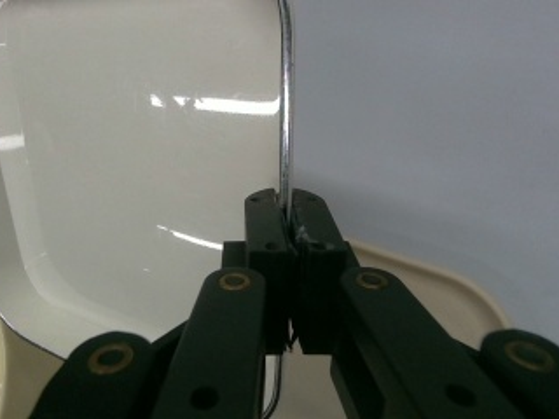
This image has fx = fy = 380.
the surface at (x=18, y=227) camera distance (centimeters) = 18.1
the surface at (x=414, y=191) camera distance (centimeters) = 18.9
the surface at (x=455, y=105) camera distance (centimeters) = 18.9
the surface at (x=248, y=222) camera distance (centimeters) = 9.0
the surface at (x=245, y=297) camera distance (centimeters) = 6.8
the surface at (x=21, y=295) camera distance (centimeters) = 18.0
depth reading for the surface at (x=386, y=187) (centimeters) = 19.4
